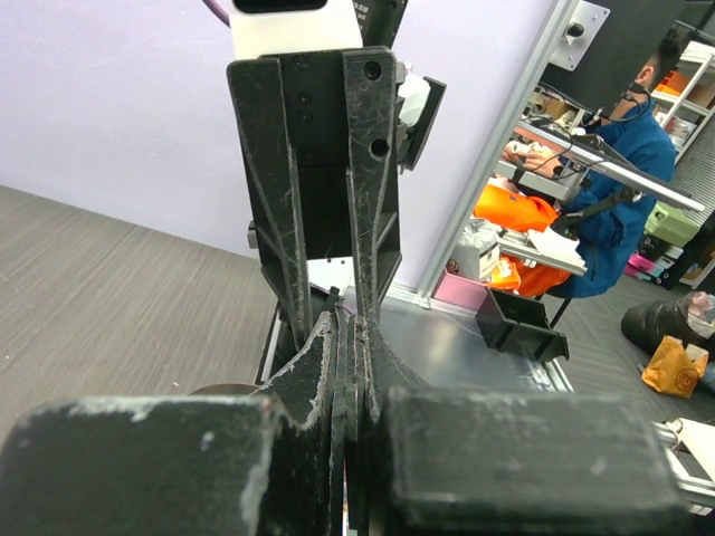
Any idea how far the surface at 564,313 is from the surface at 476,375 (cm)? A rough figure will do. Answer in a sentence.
The 3D distance between the surface at 564,313 and the surface at 476,375 comes to 266 centimeters.
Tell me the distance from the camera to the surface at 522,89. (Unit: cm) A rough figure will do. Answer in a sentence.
The estimated depth of the surface at 522,89 from the camera is 74 centimeters.
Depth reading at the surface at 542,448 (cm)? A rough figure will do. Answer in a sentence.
From the viewpoint of this photo, the surface at 542,448 is 3 centimeters away.
